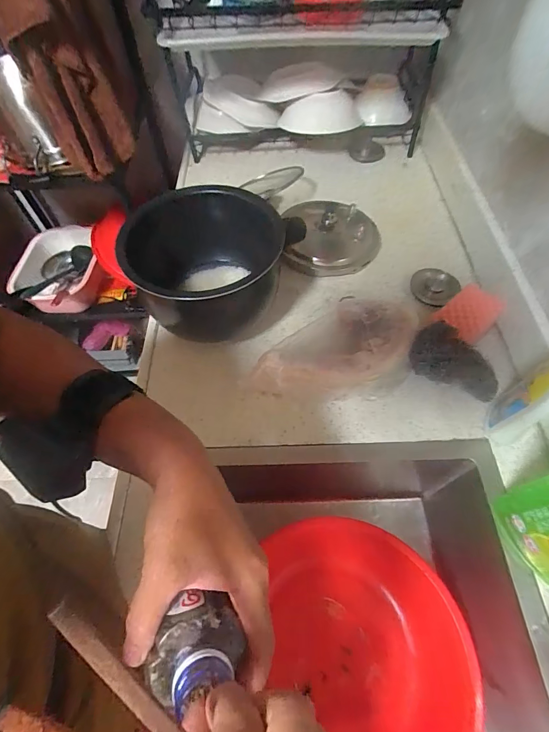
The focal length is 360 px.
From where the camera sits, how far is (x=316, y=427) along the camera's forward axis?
0.52 meters

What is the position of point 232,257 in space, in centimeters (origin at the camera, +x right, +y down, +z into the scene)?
(-7.4, -19.1, 64.2)

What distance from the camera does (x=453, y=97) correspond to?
2.866 ft

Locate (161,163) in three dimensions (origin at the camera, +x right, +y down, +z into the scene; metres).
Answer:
(-0.268, -0.483, 0.864)

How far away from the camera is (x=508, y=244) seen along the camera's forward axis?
0.59 metres

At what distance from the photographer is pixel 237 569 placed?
0.21 metres

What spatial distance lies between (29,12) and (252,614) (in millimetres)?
721

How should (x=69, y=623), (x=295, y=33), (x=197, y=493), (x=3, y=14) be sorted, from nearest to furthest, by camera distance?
(x=69, y=623) → (x=197, y=493) → (x=3, y=14) → (x=295, y=33)

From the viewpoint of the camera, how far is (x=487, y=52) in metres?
0.72

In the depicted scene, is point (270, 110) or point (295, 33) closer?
point (295, 33)

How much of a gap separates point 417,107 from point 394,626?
105.9cm

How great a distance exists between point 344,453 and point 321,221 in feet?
1.47

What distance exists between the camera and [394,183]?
88.5 centimetres

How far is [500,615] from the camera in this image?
2.005 ft

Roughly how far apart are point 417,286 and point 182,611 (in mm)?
616

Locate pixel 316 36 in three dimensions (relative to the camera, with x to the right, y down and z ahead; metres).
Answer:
(0.075, -0.584, 0.643)

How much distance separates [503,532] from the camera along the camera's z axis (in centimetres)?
45.0

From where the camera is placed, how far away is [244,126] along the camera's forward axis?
0.84 m

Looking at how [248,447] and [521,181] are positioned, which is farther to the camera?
[521,181]

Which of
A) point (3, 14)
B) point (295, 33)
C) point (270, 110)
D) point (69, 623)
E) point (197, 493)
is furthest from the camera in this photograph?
point (270, 110)

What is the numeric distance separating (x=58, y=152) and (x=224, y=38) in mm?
382

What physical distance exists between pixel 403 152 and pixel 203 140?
0.50 m
